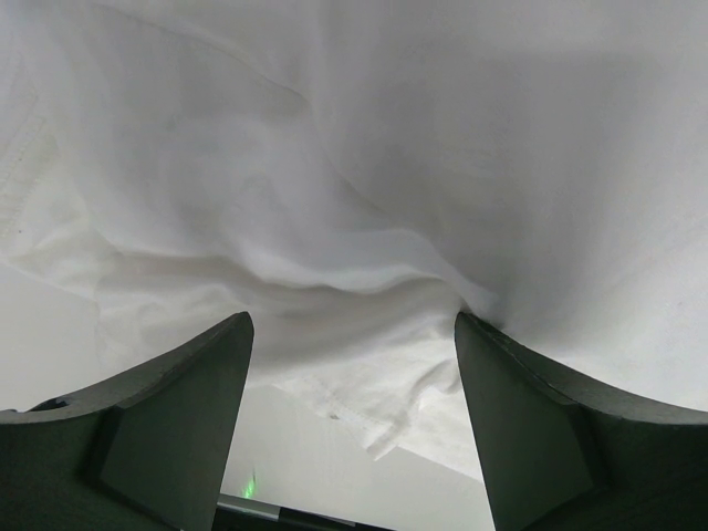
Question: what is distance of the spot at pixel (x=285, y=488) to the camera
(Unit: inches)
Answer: ~12.8 in

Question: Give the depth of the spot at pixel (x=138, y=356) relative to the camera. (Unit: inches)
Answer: ~7.6 in

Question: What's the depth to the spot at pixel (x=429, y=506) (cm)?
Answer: ~29.9 cm

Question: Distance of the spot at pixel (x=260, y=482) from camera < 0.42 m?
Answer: yes

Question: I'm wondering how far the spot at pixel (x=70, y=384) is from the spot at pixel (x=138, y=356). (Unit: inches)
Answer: ~4.3 in

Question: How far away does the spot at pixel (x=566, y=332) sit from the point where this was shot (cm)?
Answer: ~13.9 cm

